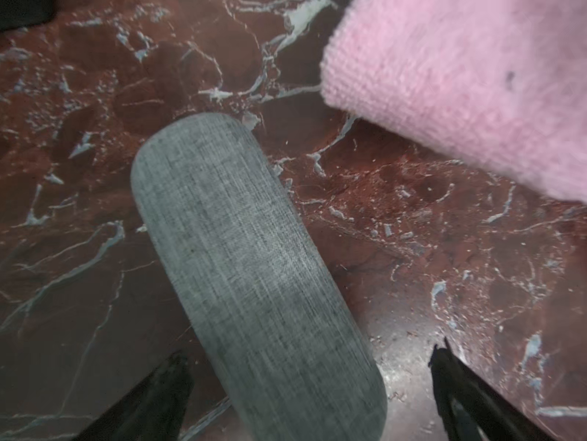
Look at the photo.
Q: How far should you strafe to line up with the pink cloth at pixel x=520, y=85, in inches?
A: Close to 2 inches right.
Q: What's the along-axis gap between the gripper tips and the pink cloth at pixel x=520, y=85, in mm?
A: 15 millimeters ahead.
